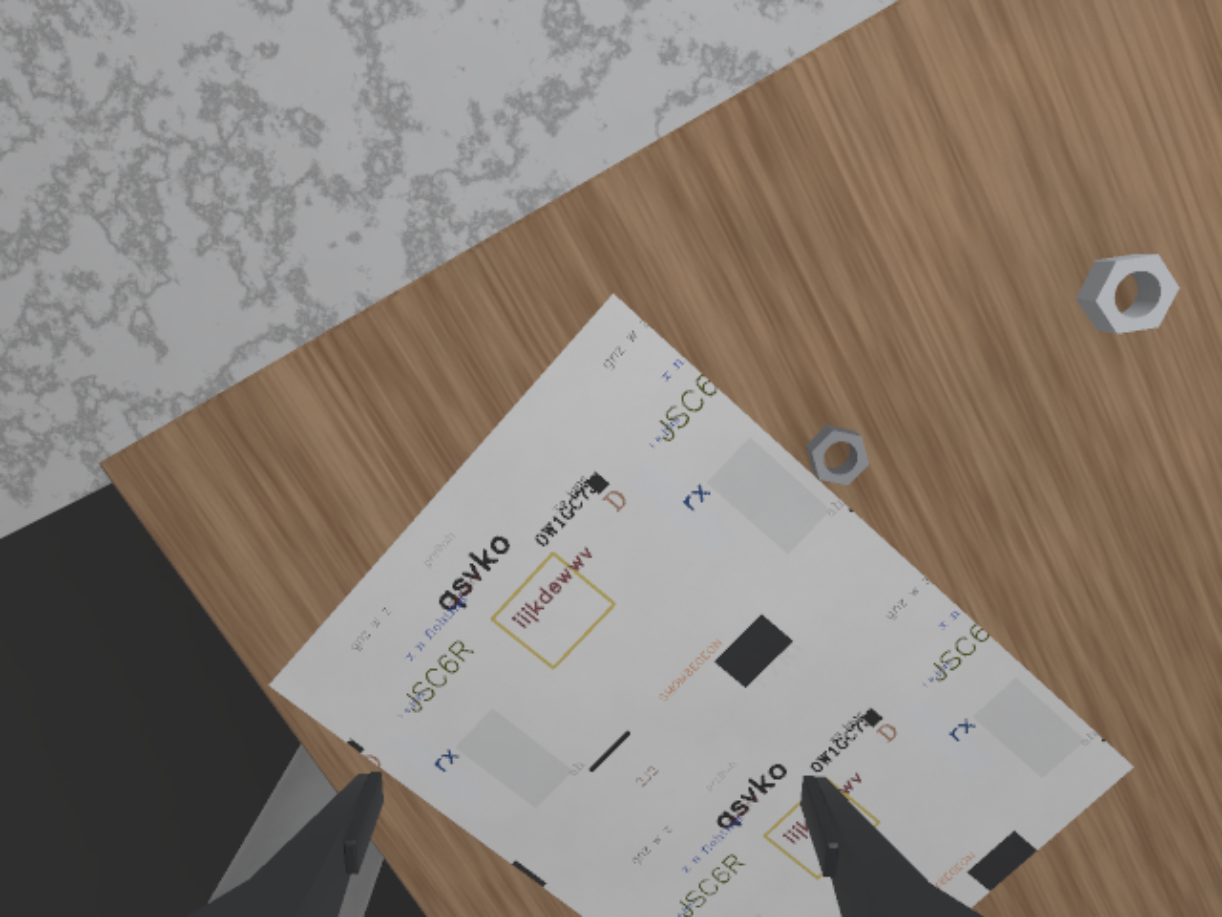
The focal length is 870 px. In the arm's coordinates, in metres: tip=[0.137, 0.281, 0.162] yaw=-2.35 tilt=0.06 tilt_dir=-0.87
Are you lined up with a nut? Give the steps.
Nut: at (848, 467)
Spot straight below the gripper: (594, 525)
Error right in the image ≈ 0.096 m
Error up in the image ≈ 0.026 m
Image right, in the arm's axes = (cos(yaw), sin(yaw)) = (cos(-2.35), sin(-2.35)) = (-0.703, -0.711)
Image up, in the arm's axes = (-sin(yaw), cos(yaw)) = (0.711, -0.703)
Move = error right · image right + error up · image up = 0.096 · (-0.703, -0.711) + 0.026 · (0.711, -0.703) = (-0.049, -0.087) m
New position = tip + move = (0.137, 0.281) + (-0.049, -0.087) = (0.088, 0.194) m
Distance to move = √((-0.049)² + (-0.087)²) = 0.100 m
Lined up (within 0.02 m)? 0.100 ≥ 0.02, so no
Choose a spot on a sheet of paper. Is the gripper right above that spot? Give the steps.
Sheet of paper: at (682, 661)
Spot straight below the gripper: (594, 525)
Error right in the image ≈ 0.036 m
Error up in the image ≈ -0.058 m
Image right, in the arm's axes = (cos(yaw), sin(yaw)) = (cos(-2.35), sin(-2.35)) = (-0.703, -0.711)
Image up, in the arm's axes = (-sin(yaw), cos(yaw)) = (0.711, -0.703)
Move = error right · image right + error up · image up = 0.036 · (-0.703, -0.711) + (-0.058) · (0.711, -0.703) = (-0.067, 0.015) m
New position = tip + move = (0.137, 0.281) + (-0.067, 0.015) = (0.070, 0.296) m
Distance to move = √((-0.067)² + 0.015²) = 0.069 m
Lined up (within 0.02 m)? 0.069 ≥ 0.02, so no
